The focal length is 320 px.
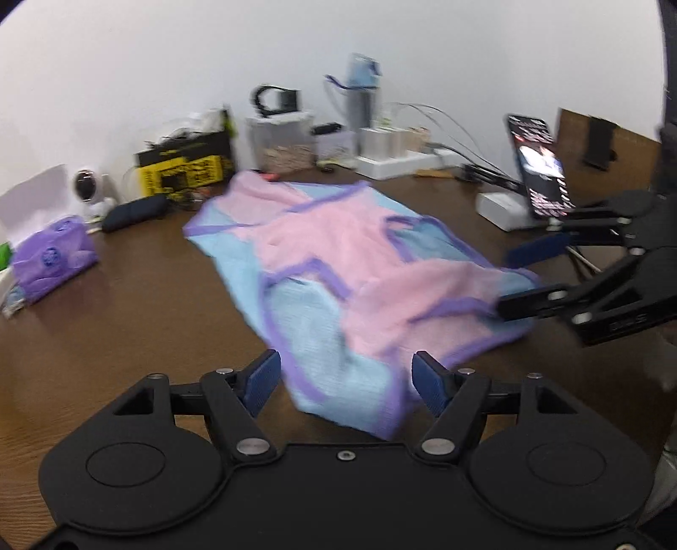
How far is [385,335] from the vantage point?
0.612 feet

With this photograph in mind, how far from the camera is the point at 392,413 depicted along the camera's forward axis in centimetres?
16.4

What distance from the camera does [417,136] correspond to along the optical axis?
587 mm

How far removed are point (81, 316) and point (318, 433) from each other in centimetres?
29.7

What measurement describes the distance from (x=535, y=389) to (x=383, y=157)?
0.534 m

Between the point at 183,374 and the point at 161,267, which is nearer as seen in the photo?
the point at 183,374

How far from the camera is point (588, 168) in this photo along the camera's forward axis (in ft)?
2.475

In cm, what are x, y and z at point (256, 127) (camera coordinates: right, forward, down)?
(-18.0, 56.3, -30.2)

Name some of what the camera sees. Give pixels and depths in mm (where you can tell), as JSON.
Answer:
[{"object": "yellow-black box", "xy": [186, 165], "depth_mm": 520}, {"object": "brown table", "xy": [127, 317], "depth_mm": 255}, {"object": "purple tissue pack", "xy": [51, 258]}, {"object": "white stand", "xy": [503, 211], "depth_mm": 352}]

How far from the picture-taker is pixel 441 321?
199mm

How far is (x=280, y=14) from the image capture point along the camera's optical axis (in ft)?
1.638

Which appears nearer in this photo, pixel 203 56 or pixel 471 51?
pixel 203 56

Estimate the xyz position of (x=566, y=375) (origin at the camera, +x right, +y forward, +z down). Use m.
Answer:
(0.157, 0.177, 0.070)

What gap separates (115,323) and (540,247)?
373 millimetres

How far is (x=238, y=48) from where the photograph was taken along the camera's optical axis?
0.507 meters

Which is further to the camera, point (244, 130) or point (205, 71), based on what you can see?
point (244, 130)

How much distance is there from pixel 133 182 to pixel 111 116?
0.522ft

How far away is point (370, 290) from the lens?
206 mm
